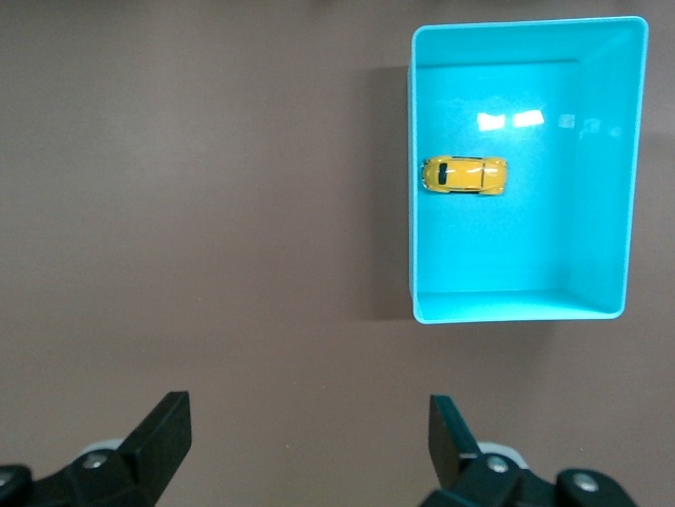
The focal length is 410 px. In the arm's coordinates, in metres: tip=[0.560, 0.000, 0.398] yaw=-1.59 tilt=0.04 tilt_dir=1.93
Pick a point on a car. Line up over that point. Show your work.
Car: pixel (464, 174)
Going straight down, the gripper lands at: (340, 260)
Offset right in the image ≈ 0.157 m
Offset up in the image ≈ 0.112 m
Image right, in the arm's axes = (cos(yaw), sin(yaw)) = (cos(-1.59), sin(-1.59)) = (-0.019, -1.000)
Image up, in the arm's axes = (-sin(yaw), cos(yaw)) = (1.000, -0.019)
Move = offset right * image right + offset up * image up = 0.157 * (-0.019, -1.000) + 0.112 * (1.000, -0.019) = (0.109, -0.159) m
Target = tip + move = (0.560, 0.000) + (0.109, -0.159) = (0.669, -0.159) m
Length of the move = sqrt(0.109^2 + (-0.159)^2) = 0.193 m
Lined up to begin with (within 0.02 m)? 0.193 >= 0.02, so no
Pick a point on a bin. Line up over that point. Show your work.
Bin: pixel (632, 170)
Going straight down, the gripper lands at: (340, 260)
Offset right in the image ≈ 0.303 m
Offset up in the image ≈ 0.109 m
Image right, in the arm's axes = (cos(yaw), sin(yaw)) = (cos(-1.59), sin(-1.59)) = (-0.019, -1.000)
Image up, in the arm's axes = (-sin(yaw), cos(yaw)) = (1.000, -0.019)
Move = offset right * image right + offset up * image up = 0.303 * (-0.019, -1.000) + 0.109 * (1.000, -0.019) = (0.103, -0.305) m
Target = tip + move = (0.560, 0.000) + (0.103, -0.305) = (0.663, -0.305) m
Length of the move = sqrt(0.103^2 + (-0.305)^2) = 0.322 m
Lined up to begin with (within 0.02 m)? 0.322 >= 0.02, so no
